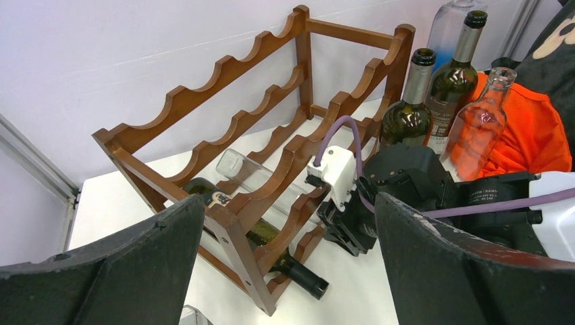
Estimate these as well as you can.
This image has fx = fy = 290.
Prompt: Does the dark green wine bottle located at (262, 233) lie closer than 0.8 metres to the tips of the claw? (yes/no)
Response: Yes

Prompt: Suppose you drive the end effector forward by 0.06 metres. Would you still come up short of the wine rack located at (230, 219)? (yes/no)
Response: No

Prompt: Need the left-right offset of the wine rack located at (230, 219) wrt the fingertips.
Response: Left 0.051 metres

